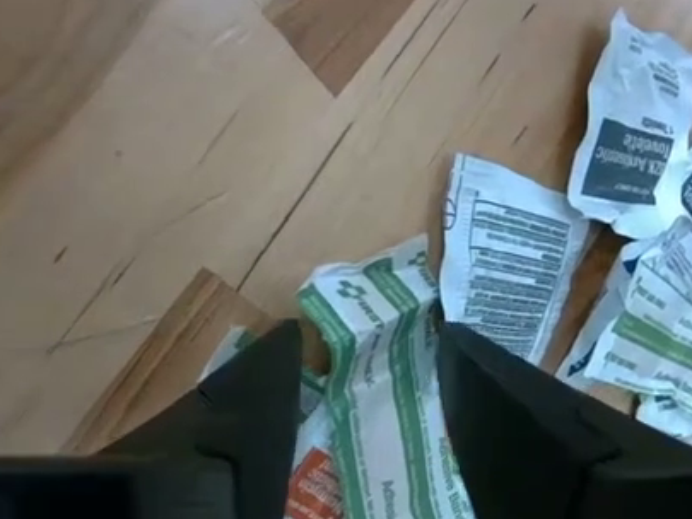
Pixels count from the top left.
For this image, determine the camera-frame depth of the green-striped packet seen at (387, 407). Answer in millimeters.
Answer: 124 millimeters
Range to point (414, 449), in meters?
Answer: 0.131 meters
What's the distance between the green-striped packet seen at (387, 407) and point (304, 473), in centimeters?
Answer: 2.3 centimeters
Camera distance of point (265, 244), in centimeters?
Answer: 10.1 centimeters
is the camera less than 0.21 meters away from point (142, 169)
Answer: yes
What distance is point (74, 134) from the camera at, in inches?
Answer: 3.1 inches
